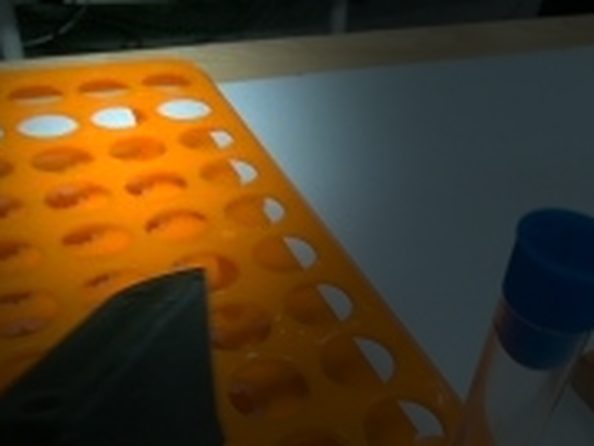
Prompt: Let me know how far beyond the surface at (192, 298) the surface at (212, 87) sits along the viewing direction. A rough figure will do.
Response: 19 cm

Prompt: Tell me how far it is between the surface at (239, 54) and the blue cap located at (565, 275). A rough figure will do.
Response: 42 cm

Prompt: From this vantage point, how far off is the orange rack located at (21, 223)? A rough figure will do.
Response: 21 cm

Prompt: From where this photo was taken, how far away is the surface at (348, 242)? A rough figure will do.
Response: 29 cm

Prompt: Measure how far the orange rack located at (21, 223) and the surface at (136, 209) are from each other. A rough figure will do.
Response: 3 cm

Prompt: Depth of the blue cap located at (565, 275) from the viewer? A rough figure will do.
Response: 9 cm

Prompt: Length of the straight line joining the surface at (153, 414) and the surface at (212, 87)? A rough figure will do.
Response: 22 cm

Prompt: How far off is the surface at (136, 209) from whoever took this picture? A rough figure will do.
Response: 22 cm

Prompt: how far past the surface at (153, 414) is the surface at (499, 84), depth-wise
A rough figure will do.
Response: 35 cm

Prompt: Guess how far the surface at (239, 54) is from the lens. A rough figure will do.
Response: 49 cm

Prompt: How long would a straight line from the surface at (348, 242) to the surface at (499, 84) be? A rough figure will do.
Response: 20 cm

